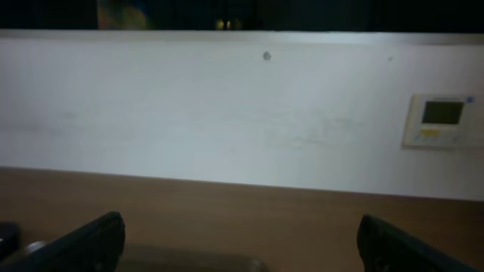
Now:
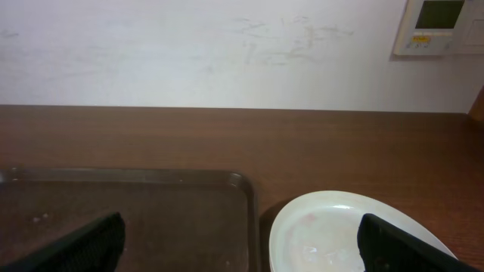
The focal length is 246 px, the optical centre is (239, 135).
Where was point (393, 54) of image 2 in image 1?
[403, 143]
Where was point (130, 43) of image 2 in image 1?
[166, 124]
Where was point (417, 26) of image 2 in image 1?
[423, 121]
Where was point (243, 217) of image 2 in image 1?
out of view
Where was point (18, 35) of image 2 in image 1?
[76, 114]
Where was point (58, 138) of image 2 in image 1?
[93, 208]
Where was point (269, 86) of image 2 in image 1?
[287, 167]
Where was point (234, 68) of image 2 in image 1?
[255, 149]
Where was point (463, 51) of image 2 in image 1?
[471, 144]
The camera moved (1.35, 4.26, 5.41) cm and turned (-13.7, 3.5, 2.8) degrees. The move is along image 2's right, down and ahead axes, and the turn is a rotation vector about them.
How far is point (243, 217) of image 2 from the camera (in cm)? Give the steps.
In image 1: out of view, so can't triangulate
Estimated depth ≈ 31.7 cm
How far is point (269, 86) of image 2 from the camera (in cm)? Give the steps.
In image 1: (287, 167)
Lens distortion: small
With the camera's turn undone = (287, 167) rotated by (13.7, -3.5, -2.8) degrees = (272, 106)
Shift in y = 106 − 86 = 20 px
Pixels from centre = 106 − 135 = -29 px
Depth = (focal length × move down − pixels from centre × move ahead) / shift = (246 × 4.26 − (-29) × 5.41) / 20 = (1047.96 − (-156.89)) / 20 = 1204.85 / 20 = 60.2 cm
